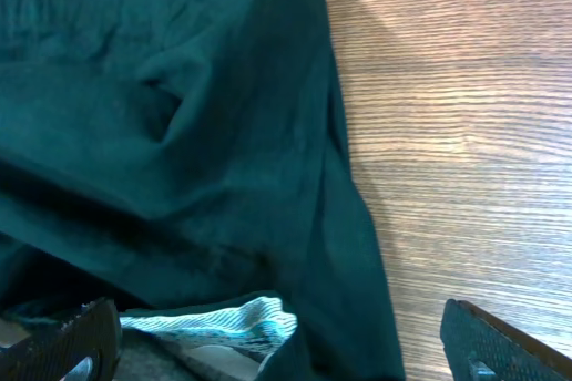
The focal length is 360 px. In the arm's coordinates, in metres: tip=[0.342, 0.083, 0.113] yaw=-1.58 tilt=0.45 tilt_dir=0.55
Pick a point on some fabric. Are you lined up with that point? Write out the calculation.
Fabric: at (194, 197)
Where the gripper would land: (338, 233)
Offset right in the image: about -0.086 m
Offset up in the image: about 0.019 m
Image right, in the arm's axes = (cos(yaw), sin(yaw)) = (cos(-1.58), sin(-1.58)) = (-0.009, -1.000)
Image up, in the arm's axes = (-sin(yaw), cos(yaw)) = (1.000, -0.009)
Move = offset right * image right + offset up * image up = -0.086 * (-0.009, -1.000) + 0.019 * (1.000, -0.009) = (0.020, 0.086) m
Goal = tip + move = (0.342, 0.083) + (0.020, 0.086) = (0.362, 0.169) m
Length of the move = sqrt(0.020^2 + 0.086^2) = 0.088 m
Lined up (within 0.02 m)? 0.088 >= 0.02, so no
